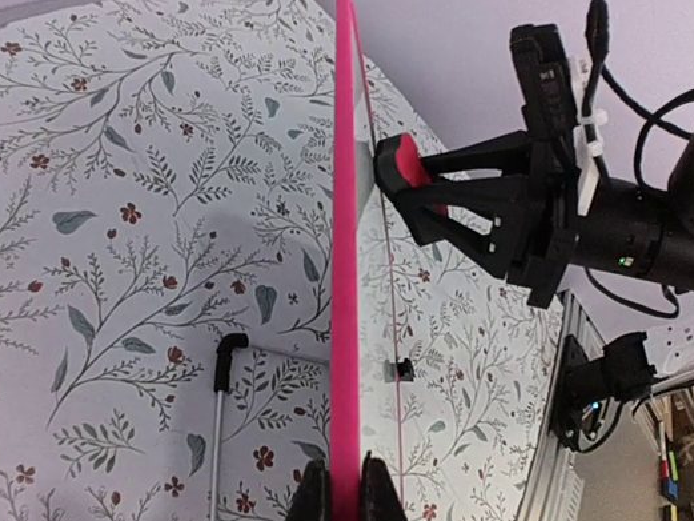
depth to the spot at pixel (574,367):
612mm.
depth to the spot at pixel (497,0):
575mm.
depth to the spot at pixel (644,465):
698mm.
depth to the spot at pixel (585,207):
211mm.
depth to the spot at pixel (299,356):
350mm.
depth to the spot at pixel (84,423):
229mm.
